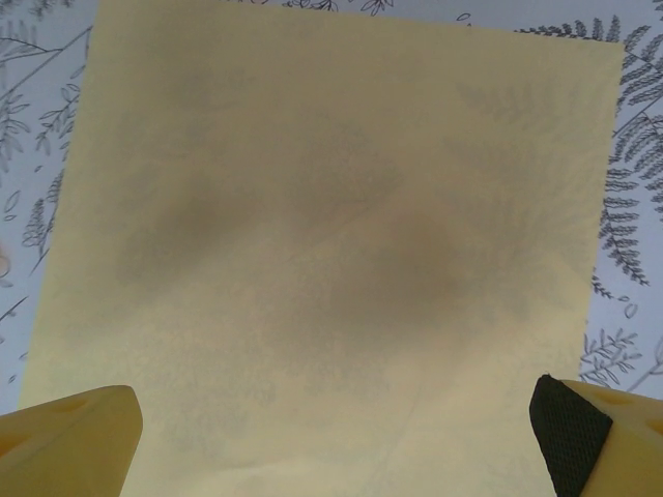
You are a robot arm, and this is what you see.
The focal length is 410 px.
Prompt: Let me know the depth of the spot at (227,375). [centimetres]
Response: 14.5 cm.

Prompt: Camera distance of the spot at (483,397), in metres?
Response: 0.137 m.

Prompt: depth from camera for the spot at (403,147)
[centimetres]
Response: 14.4 cm.

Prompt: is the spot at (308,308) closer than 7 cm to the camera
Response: Nope.

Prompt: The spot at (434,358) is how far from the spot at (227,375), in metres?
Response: 0.074 m.

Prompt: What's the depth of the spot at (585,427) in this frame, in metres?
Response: 0.076 m.

